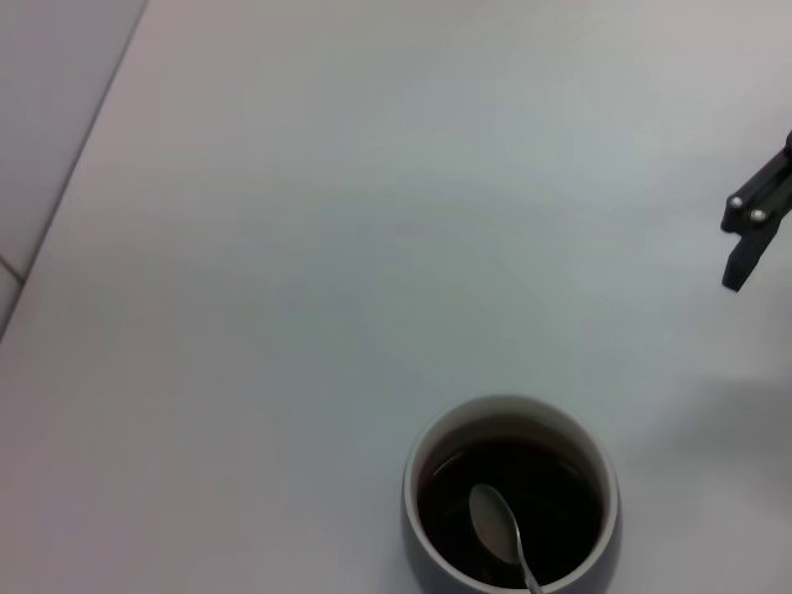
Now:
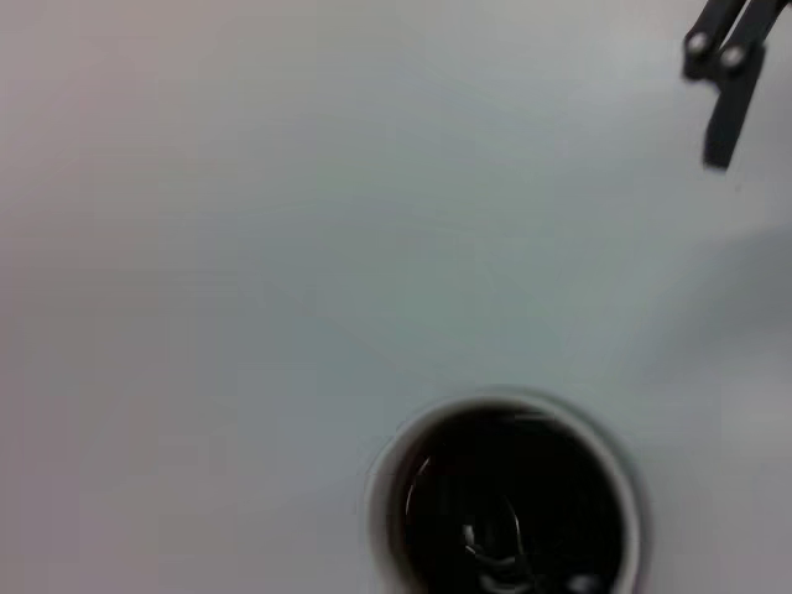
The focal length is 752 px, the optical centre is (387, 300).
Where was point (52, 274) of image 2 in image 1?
[181, 284]
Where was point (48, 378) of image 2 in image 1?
[151, 359]
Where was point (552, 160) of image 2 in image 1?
[598, 306]
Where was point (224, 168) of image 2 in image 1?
[343, 245]
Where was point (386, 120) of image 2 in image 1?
[478, 245]
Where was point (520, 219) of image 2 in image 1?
[564, 341]
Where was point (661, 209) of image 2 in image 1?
[674, 362]
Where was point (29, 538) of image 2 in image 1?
[88, 481]
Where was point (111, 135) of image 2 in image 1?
[262, 200]
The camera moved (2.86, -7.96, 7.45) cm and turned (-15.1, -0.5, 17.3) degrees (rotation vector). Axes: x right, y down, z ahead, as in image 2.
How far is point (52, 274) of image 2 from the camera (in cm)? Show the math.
Same point in image 1: (181, 284)
Lens distortion: small
Corrected for the turn = (181, 284) rotated by (15.1, 0.5, -17.3) degrees = (156, 148)
Shift in y = 148 - 274 = -126 px
Pixels from centre = 148 - 300 = -152 px
Depth = (focal length × move down - pixels from centre × move ahead) / shift = (752 × (-7.96) - (-152) × 7.45) / (-126) = (-5985.92 - (-1132.4)) / (-126) = -4853.52 / (-126) = 38.5 cm
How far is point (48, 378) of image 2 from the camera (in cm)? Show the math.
Same point in image 1: (151, 359)
Lens distortion: small
Corrected for the turn = (151, 359) rotated by (15.1, 0.5, -17.3) degrees = (156, 230)
Shift in y = 230 - 378 = -148 px
Pixels from centre = 230 - 300 = -70 px
Depth = (focal length × move down - pixels from centre × move ahead) / shift = (752 × (-7.96) - (-70) × 7.45) / (-148) = (-5985.92 - (-521.5)) / (-148) = -5464.42 / (-148) = 36.9 cm
